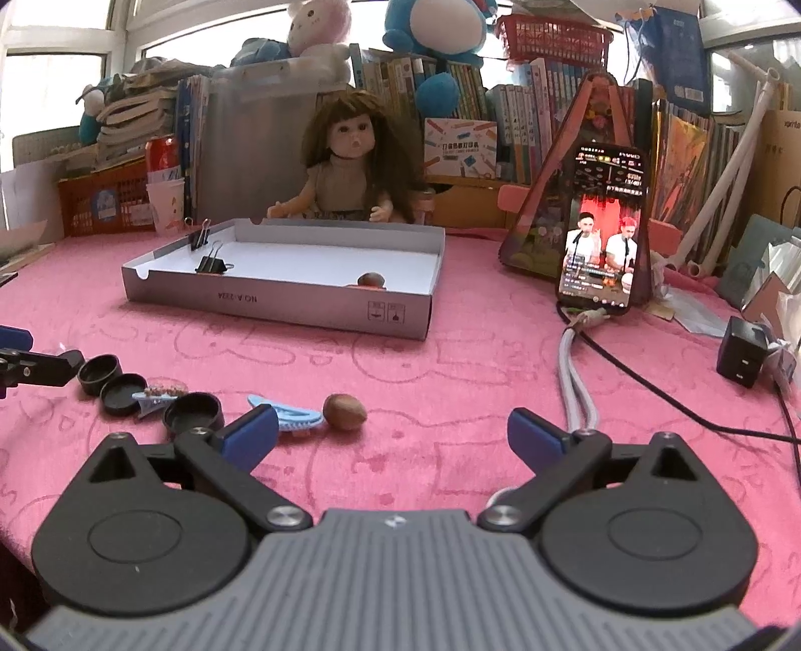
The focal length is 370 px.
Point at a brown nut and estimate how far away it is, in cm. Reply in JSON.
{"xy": [346, 414], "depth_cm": 17.4}
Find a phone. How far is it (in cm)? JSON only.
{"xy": [607, 186], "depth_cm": 30.3}
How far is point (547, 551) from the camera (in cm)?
4.5
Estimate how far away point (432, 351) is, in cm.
25.4
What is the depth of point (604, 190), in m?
0.305
